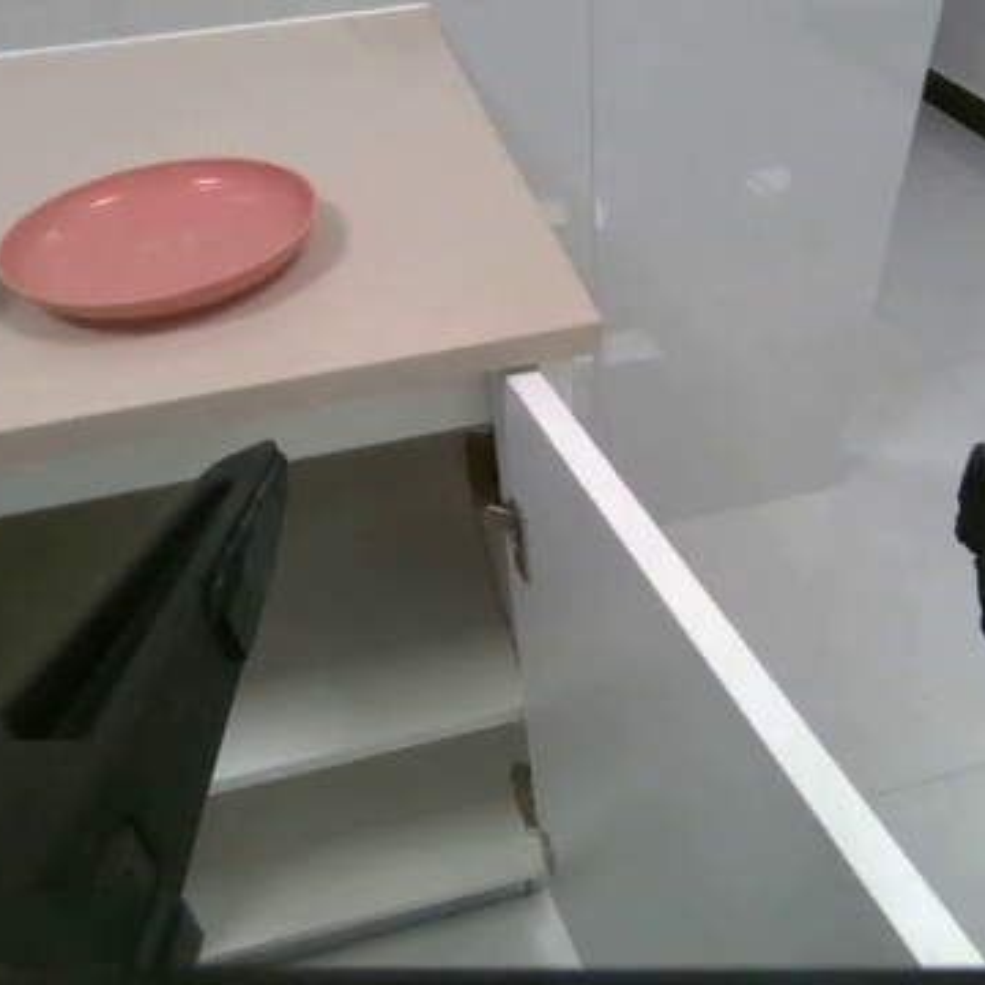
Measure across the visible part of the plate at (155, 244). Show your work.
Real span ≈ 16.2 cm
Edges: (4, 282), (317, 204)
Apparent span = √((317 − 4)² + (282 − 204)²) = 323 px
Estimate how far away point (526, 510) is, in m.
0.471
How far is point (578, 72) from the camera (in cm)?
92.0
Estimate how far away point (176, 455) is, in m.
0.420
